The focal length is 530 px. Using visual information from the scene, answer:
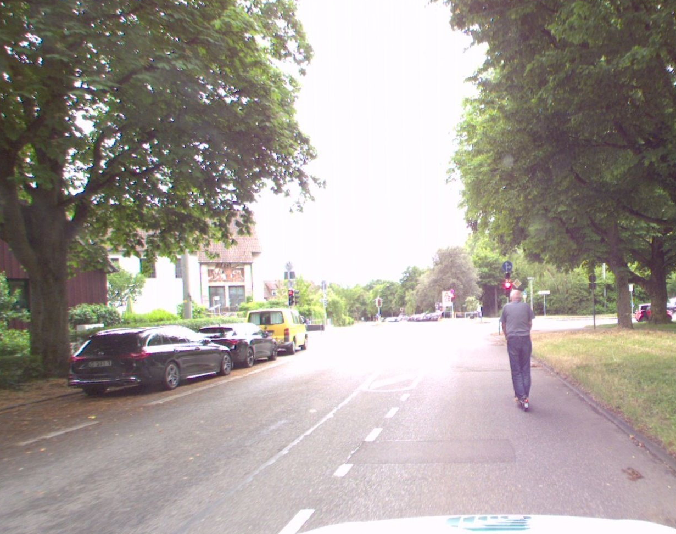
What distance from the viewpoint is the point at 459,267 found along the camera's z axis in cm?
6820

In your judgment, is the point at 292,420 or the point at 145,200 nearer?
the point at 292,420

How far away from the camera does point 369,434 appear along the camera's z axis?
6.82 m

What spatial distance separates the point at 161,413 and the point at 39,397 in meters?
4.35

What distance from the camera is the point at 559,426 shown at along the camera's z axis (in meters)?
6.46

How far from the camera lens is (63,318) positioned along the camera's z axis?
1487 cm

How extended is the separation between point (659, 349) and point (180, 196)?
12.9 metres

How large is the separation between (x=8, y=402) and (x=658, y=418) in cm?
1207

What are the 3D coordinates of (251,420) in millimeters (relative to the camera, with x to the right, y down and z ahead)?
(-1171, 2246, 8276)

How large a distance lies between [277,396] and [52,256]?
7.16 meters

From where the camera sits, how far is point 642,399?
669 cm

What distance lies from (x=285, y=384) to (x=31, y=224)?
6.98 meters

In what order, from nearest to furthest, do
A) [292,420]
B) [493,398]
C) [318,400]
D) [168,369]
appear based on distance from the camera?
[292,420]
[493,398]
[318,400]
[168,369]

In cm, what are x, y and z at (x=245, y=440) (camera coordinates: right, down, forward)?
(-105, 213, 693)

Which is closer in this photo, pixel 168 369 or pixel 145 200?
pixel 168 369

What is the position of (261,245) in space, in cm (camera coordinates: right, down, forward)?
(-793, -235, 6756)

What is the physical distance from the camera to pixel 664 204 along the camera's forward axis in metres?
9.56

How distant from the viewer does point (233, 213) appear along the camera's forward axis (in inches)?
581

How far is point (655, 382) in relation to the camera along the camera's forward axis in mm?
7664

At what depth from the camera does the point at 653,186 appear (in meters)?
8.43

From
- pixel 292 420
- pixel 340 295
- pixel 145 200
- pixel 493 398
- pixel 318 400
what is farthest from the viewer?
pixel 340 295

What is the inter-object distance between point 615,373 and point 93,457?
8241 mm

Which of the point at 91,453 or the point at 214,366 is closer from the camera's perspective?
the point at 91,453
